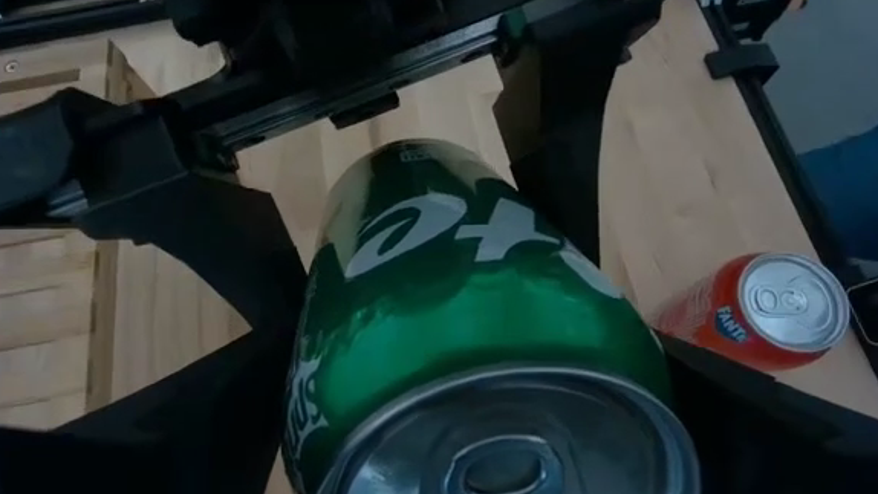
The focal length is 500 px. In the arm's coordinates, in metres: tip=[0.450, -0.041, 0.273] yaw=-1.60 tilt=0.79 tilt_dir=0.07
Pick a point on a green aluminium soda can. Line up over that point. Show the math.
Green aluminium soda can: pixel (481, 416)
Spot straight below the gripper: (466, 346)
Offset right in the picture ≈ 0.002 m
Offset up in the picture ≈ -0.020 m
Picture right, in the arm's axes = (cos(yaw), sin(yaw)) = (cos(-1.60), sin(-1.60)) = (-0.029, -1.000)
Picture up, in the arm's axes = (-sin(yaw), cos(yaw)) = (1.000, -0.029)
Move = offset right * picture right + offset up * picture up = 0.002 * (-0.029, -1.000) + (-0.020) * (1.000, -0.029) = (-0.020, -0.001) m
New position = tip + move = (0.450, -0.041) + (-0.020, -0.001) = (0.430, -0.042) m
Distance to move = sqrt((-0.020)^2 + (-0.001)^2) = 0.02002 m
Lined up already (within 0.02 m)? 0.02002 >= 0.02, so no
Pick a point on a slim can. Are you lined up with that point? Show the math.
Slim can: pixel (762, 311)
Spot straight below the gripper: (466, 346)
Offset right in the picture ≈ 0.155 m
Offset up in the picture ≈ 0.056 m
Picture right, in the arm's axes = (cos(yaw), sin(yaw)) = (cos(-1.60), sin(-1.60)) = (-0.029, -1.000)
Picture up, in the arm's axes = (-sin(yaw), cos(yaw)) = (1.000, -0.029)
Move = offset right * picture right + offset up * picture up = 0.155 * (-0.029, -1.000) + 0.056 * (1.000, -0.029) = (0.052, -0.157) m
New position = tip + move = (0.450, -0.041) + (0.052, -0.157) = (0.502, -0.198) m
Distance to move = sqrt(0.052^2 + (-0.157)^2) = 0.165 m
Lined up (within 0.02 m)? 0.165 >= 0.02, so no
